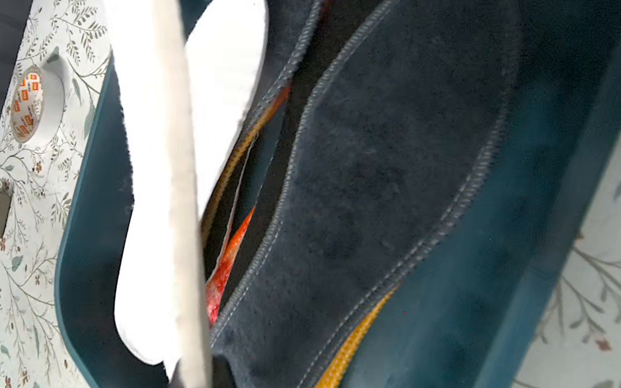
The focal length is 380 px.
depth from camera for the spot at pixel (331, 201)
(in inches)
7.7 inches

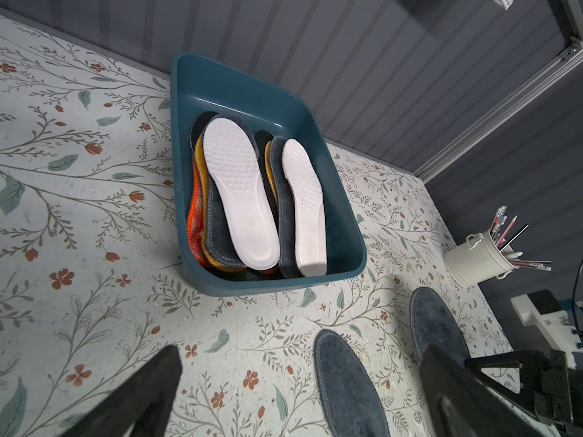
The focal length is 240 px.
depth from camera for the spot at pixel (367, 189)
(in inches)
22.7 inches

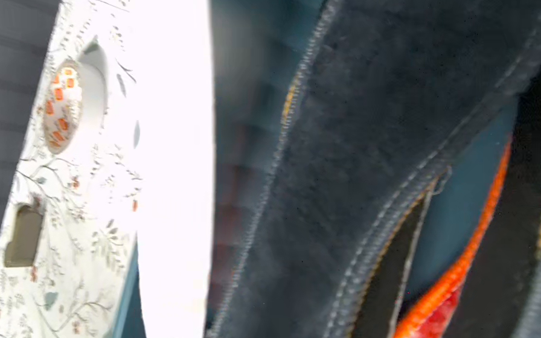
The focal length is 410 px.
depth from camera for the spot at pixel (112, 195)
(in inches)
13.5 inches

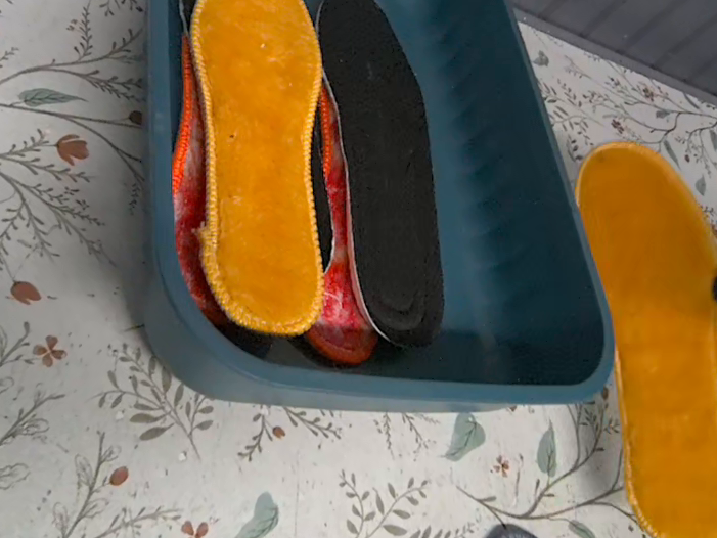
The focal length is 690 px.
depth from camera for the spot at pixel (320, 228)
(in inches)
13.4 inches

